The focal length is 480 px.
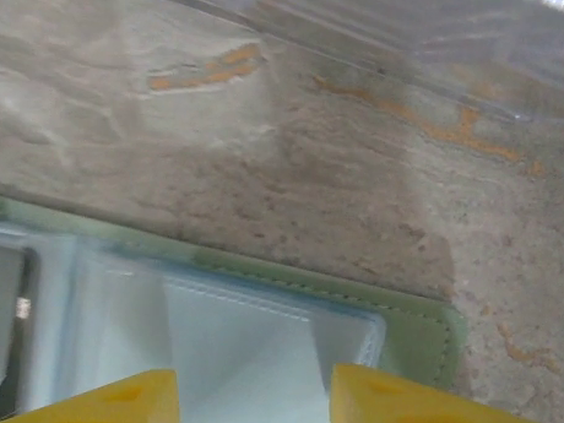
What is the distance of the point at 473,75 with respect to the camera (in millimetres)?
95

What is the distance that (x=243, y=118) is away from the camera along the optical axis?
0.099 meters

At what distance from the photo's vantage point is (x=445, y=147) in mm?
98

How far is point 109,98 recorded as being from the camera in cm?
9.9

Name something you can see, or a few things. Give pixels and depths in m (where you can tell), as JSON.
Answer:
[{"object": "clear plastic box", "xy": [407, 12]}, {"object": "card holder", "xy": [421, 330], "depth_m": 0.105}]

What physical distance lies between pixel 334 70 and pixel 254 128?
2.0 centimetres

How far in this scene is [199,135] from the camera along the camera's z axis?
0.100 meters

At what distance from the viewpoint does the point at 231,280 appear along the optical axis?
10.5 centimetres

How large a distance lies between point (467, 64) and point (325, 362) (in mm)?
68

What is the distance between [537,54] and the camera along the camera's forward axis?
0.094 m

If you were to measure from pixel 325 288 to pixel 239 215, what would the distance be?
2.4 cm

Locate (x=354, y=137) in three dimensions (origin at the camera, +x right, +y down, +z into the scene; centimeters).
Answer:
(1.5, -1.5, 9.9)

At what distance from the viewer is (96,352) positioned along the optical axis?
105 millimetres

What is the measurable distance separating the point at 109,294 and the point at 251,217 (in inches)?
1.43

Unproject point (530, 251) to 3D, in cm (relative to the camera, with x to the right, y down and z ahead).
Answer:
(5.1, 0.8, 10.1)
